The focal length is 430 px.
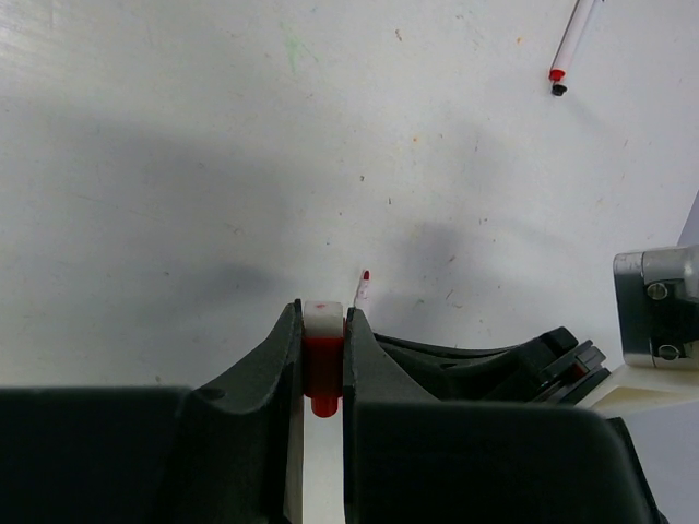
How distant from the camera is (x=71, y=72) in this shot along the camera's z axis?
0.475 feet

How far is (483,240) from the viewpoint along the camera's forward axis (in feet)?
1.043

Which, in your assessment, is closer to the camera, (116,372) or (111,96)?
(111,96)

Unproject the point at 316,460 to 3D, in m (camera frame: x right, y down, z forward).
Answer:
(-0.021, 0.127, 0.276)

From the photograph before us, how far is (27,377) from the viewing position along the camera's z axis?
16.3cm

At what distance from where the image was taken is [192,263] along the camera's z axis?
0.623 ft

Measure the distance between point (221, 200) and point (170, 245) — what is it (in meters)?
0.029

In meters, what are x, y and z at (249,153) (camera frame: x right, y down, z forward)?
(-0.044, -0.050, 0.191)

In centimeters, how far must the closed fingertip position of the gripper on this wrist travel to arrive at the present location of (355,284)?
10.4

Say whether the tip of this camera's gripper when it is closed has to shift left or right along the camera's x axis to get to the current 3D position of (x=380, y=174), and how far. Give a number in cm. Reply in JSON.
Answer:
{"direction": "right", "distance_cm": 2.4}

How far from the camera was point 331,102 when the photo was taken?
20.8 centimetres

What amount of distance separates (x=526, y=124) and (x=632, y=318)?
20.7cm

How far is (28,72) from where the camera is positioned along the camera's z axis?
0.138 m

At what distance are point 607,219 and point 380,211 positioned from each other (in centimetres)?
32.0

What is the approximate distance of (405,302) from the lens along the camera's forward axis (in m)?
0.285

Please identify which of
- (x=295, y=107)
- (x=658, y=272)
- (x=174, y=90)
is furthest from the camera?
(x=295, y=107)

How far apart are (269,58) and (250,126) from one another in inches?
1.18

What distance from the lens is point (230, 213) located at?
7.63 inches

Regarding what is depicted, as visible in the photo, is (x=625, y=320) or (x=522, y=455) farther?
(x=625, y=320)

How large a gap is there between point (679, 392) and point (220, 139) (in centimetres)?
18.9

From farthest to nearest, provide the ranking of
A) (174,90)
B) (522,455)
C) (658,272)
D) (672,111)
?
(672,111) → (174,90) → (658,272) → (522,455)

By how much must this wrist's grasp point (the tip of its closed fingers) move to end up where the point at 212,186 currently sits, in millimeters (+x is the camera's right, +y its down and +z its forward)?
(-53, -52, 36)

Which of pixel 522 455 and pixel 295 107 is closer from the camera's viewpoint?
pixel 522 455

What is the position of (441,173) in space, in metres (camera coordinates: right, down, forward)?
(0.059, -0.058, 0.271)

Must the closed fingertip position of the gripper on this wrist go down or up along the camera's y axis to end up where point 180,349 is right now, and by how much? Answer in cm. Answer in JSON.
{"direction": "down", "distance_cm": 2.2}

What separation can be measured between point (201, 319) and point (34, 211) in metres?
0.080

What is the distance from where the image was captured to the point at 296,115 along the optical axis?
20.0 centimetres
